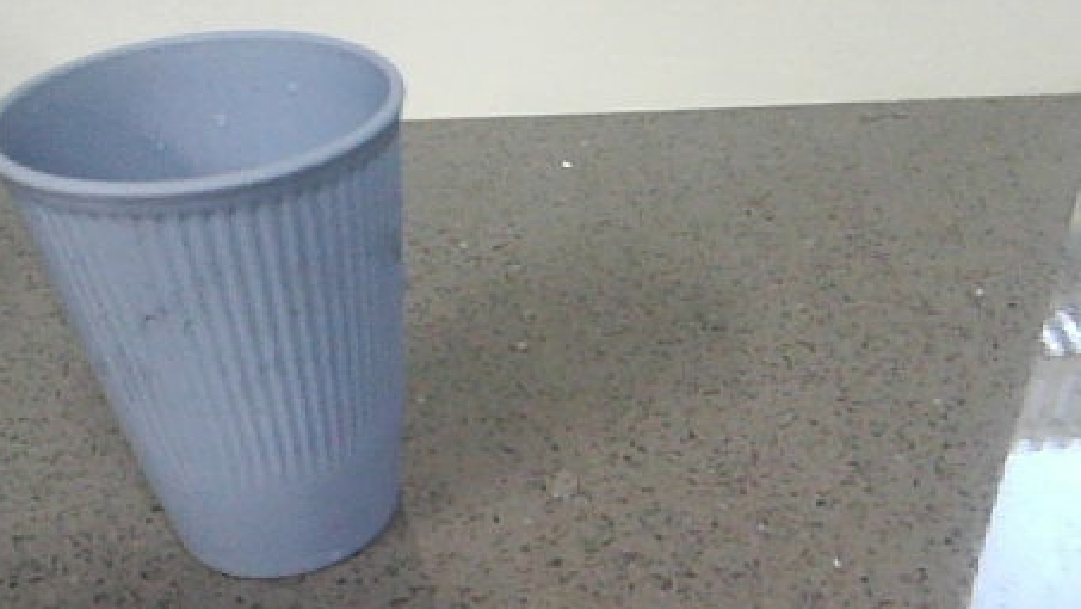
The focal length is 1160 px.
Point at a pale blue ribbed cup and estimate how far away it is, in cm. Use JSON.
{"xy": [227, 294], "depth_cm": 21.9}
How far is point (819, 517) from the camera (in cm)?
29.0
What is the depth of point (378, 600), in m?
0.271
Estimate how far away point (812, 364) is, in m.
0.344
